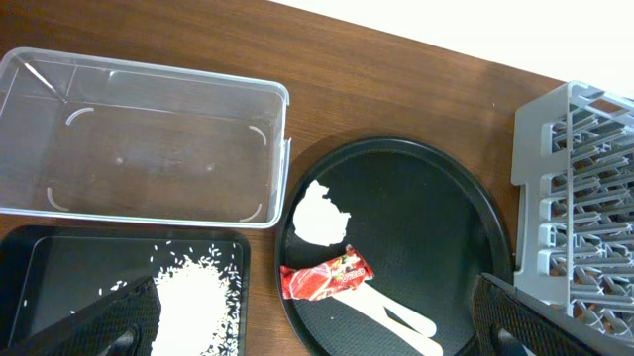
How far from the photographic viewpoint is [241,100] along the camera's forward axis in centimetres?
43.7

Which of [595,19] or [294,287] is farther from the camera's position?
[595,19]

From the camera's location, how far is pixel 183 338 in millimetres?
391

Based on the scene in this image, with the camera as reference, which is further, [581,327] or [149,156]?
[149,156]

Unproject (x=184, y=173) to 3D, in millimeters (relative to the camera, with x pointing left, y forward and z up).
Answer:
(191, 451, 7)

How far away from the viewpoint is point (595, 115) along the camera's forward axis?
0.55 meters

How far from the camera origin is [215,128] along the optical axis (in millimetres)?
478

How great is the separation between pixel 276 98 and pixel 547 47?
526 millimetres

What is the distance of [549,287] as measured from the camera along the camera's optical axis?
1.410 feet

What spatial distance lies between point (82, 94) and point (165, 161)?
14.0 centimetres

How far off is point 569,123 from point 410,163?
244 millimetres

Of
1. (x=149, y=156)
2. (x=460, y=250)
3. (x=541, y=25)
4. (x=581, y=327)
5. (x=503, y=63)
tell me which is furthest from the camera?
(x=503, y=63)

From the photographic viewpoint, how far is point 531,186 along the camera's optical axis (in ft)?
1.69

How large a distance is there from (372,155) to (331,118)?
0.09 metres

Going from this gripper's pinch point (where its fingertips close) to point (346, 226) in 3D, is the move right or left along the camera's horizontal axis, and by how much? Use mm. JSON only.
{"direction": "right", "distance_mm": 39}

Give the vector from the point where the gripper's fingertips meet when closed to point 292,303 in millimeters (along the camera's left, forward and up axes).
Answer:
(36, 333, -133)

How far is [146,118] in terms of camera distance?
1.510ft

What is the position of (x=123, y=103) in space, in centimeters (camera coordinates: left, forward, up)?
(27.8, 45.0, 10.6)

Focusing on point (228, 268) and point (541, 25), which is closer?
point (228, 268)

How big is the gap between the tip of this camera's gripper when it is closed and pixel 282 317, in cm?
36.7

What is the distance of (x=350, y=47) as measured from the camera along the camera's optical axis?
57.5 cm

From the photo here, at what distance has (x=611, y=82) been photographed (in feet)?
2.15

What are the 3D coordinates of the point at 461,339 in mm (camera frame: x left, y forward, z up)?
(-205, 465, -235)

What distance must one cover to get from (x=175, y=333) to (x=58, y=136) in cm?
30.6

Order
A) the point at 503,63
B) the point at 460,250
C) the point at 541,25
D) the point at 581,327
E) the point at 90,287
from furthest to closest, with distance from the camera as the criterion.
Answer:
the point at 503,63 → the point at 541,25 → the point at 460,250 → the point at 90,287 → the point at 581,327

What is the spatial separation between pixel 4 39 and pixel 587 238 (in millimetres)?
955

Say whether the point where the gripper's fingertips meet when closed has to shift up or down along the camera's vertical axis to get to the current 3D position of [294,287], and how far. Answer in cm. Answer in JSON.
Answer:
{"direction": "down", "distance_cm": 10.7}
